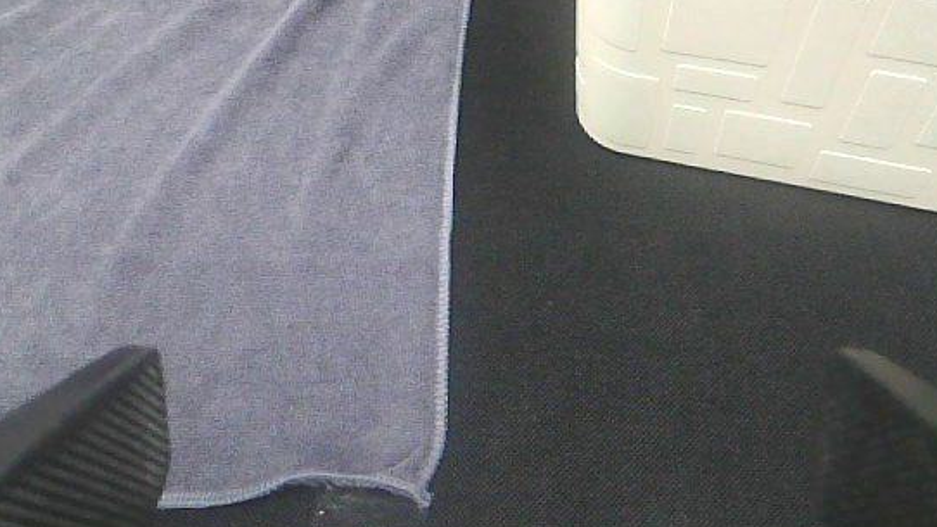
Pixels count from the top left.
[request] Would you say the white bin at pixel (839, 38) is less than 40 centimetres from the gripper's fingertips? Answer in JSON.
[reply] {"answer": true}
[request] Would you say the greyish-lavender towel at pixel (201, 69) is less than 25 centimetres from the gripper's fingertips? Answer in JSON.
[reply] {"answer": false}
